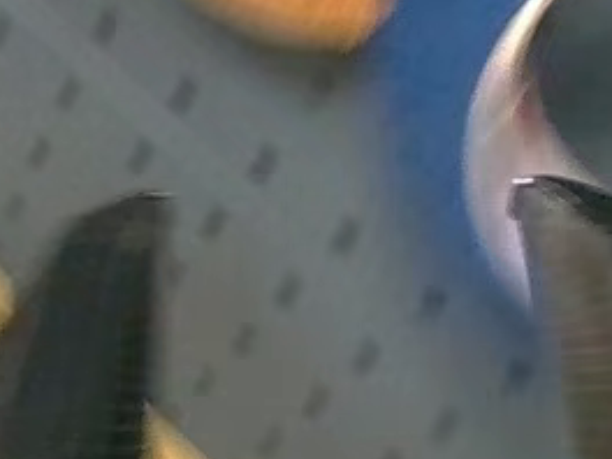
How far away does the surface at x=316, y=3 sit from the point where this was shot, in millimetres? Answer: 166 mm.
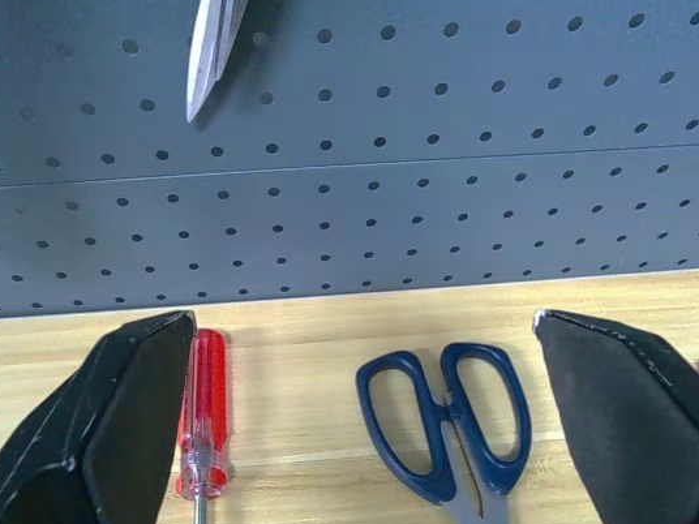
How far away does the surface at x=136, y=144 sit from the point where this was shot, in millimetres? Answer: 226 mm.
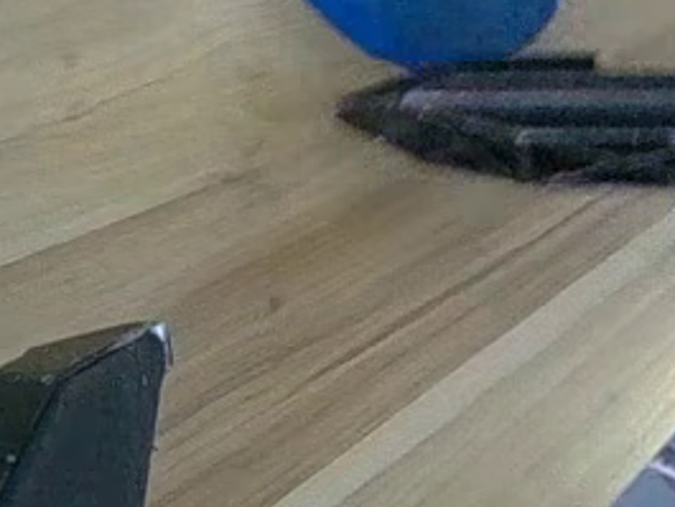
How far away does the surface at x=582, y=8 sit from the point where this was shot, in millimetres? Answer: 279 mm.
